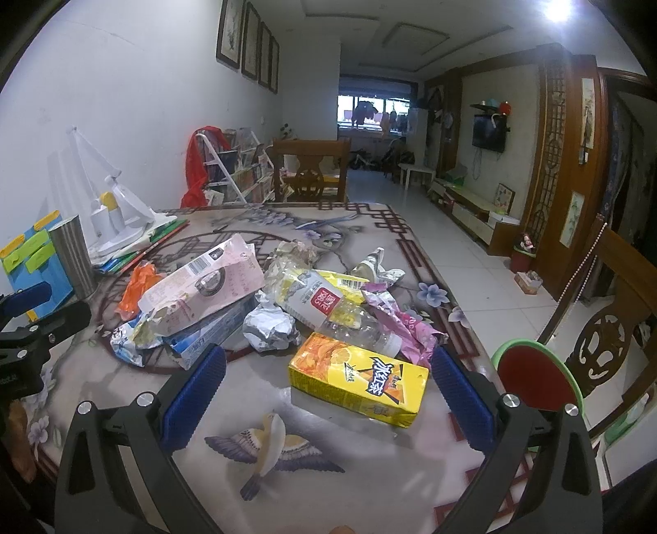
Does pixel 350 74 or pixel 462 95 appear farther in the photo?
pixel 350 74

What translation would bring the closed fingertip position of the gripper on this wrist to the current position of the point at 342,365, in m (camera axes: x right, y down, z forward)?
(0.012, 0.050, 0.107)

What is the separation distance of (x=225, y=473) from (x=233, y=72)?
2077mm

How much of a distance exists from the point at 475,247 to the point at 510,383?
7.642 ft

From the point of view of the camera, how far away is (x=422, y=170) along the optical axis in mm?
4067

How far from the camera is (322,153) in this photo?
3.894ft

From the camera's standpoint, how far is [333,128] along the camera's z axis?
10.860 feet

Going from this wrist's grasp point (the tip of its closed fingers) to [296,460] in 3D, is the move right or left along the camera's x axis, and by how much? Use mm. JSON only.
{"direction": "left", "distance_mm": 30}

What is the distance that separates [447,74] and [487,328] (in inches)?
169.44

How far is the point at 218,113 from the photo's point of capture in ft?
4.033

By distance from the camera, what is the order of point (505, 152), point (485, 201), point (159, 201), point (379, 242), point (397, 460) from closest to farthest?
1. point (397, 460)
2. point (379, 242)
3. point (159, 201)
4. point (505, 152)
5. point (485, 201)

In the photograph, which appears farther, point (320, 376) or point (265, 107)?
point (265, 107)

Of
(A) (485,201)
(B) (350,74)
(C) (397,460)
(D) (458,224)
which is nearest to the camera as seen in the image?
(C) (397,460)

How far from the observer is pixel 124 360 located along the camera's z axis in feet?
0.810

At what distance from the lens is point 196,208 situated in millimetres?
790

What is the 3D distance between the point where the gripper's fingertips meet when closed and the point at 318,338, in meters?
0.138

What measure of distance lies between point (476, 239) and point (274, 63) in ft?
10.431

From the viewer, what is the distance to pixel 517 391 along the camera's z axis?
409 millimetres

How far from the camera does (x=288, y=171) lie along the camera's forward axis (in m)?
2.058

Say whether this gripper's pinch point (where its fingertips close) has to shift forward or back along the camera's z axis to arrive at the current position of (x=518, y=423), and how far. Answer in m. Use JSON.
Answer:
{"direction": "back", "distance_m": 0.079}

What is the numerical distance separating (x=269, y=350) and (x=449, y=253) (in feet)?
7.553

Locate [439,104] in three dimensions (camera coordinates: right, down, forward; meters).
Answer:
(2.033, -3.150, 3.517)

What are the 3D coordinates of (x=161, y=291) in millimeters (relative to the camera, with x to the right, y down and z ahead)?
(-199, 17, 254)

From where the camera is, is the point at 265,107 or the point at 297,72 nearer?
the point at 265,107

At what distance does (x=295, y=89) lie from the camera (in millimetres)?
2838

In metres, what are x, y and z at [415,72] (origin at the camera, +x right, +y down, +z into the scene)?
(1.729, -4.066, 3.594)

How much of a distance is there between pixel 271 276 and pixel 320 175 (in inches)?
42.93
